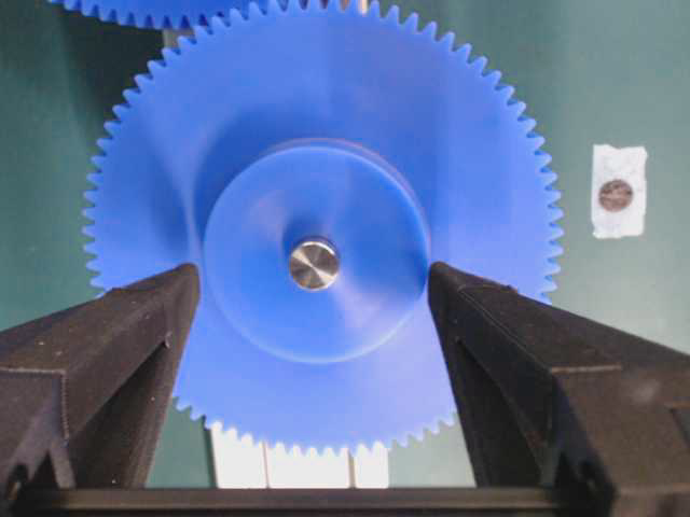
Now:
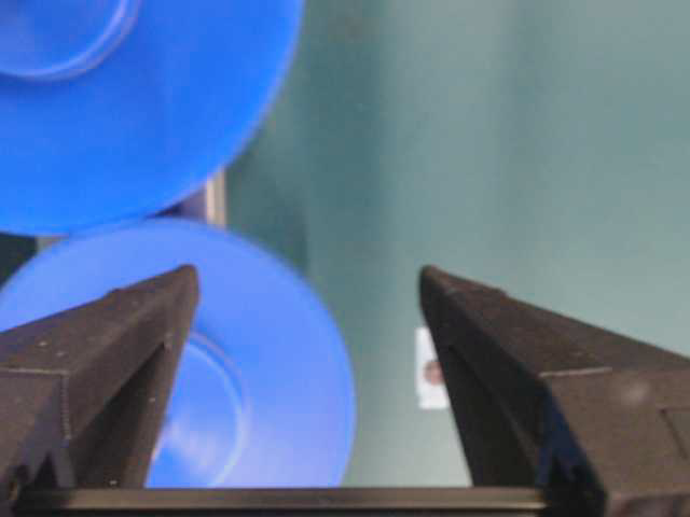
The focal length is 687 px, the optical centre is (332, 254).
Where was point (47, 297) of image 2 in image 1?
[199, 90]
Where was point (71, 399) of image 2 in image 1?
on the gripper
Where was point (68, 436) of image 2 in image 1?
on the gripper
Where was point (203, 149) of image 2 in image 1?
out of view
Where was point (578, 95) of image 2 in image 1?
out of view
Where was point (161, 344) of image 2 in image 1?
on the gripper
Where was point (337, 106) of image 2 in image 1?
out of view
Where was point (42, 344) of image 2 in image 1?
on the gripper
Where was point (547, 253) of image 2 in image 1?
out of view
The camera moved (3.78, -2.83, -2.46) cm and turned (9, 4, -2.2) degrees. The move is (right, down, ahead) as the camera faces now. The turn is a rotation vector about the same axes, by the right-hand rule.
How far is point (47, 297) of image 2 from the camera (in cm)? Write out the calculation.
Same point in image 1: (199, 90)
Lens distortion: small
With the camera's turn undone = (199, 90) rotated by (-9, -4, 2.2) degrees = (157, 193)
Disparity in x = 157 − 47 = 110 px
Pixels from centre = 157 − 332 = -175 px
Depth = (focal length × move right − pixels from centre × move ahead) / disparity = (687 × 3.78 − (-175) × (-2.46)) / 110 = (2596.86 − 430.5) / 110 = 2166.36 / 110 = 19.7 cm
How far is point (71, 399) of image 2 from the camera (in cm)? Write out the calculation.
Same point in image 1: it moves with the camera, so can't triangulate
Estimated depth ≈ 9.2 cm
